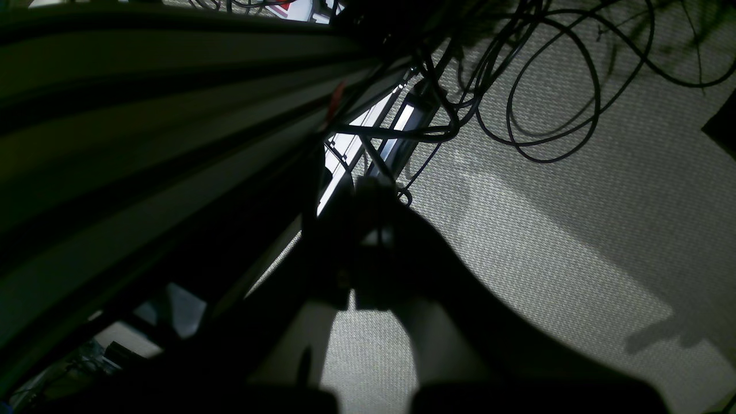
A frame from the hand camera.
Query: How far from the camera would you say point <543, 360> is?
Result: About 5.1 cm
